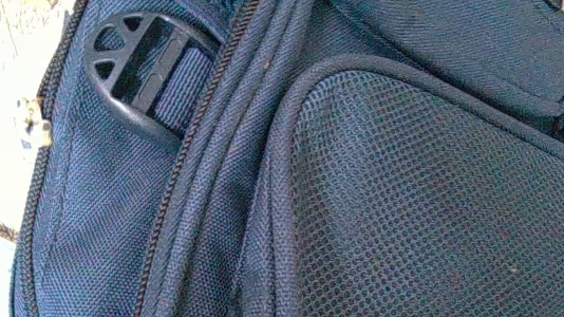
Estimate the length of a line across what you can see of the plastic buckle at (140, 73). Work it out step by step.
Real span ≈ 3.0 cm
Edge pixels: (121, 123), (164, 15)
Apparent span = √((164 − 121)² + (123 − 15)²) = 116 px
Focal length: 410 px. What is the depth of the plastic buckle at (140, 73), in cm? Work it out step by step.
Depth = focal length × real span ÷ apparent span = 410 × 3.0 ÷ 116 = 10.6 cm
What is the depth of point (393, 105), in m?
0.11
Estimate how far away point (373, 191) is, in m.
0.11
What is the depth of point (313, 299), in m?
0.10
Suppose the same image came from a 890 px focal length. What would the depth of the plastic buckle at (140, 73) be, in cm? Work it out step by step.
Depth = focal length × real span ÷ apparent span = 890 × 3.0 ÷ 116 = 23.0 cm
